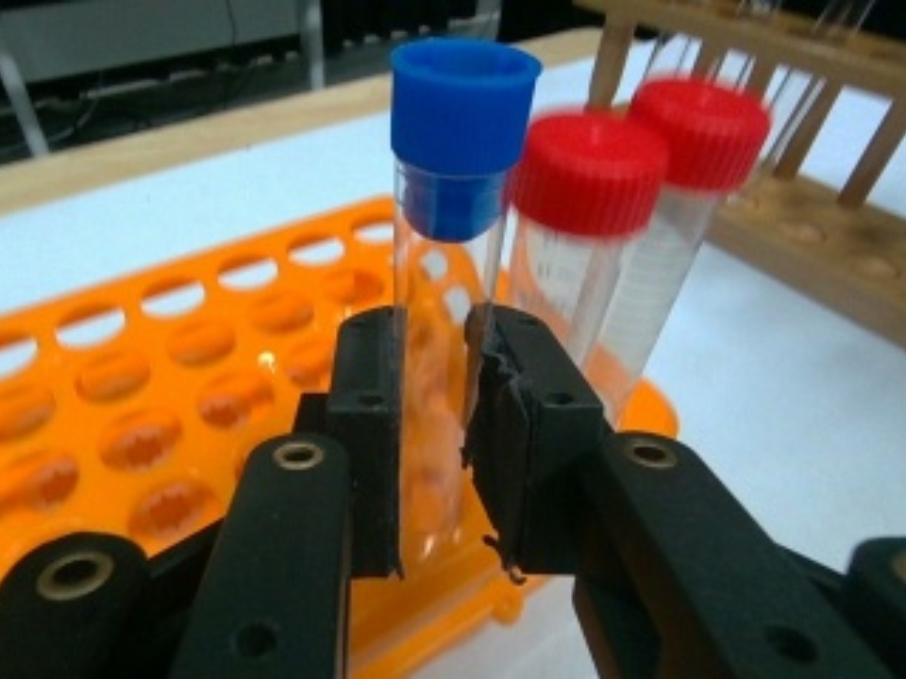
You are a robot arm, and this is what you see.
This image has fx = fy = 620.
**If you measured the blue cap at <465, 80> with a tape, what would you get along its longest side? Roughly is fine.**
2 cm

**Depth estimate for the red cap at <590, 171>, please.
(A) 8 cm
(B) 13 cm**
A

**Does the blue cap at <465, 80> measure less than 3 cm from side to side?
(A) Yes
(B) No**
A

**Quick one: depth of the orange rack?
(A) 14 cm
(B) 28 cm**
A

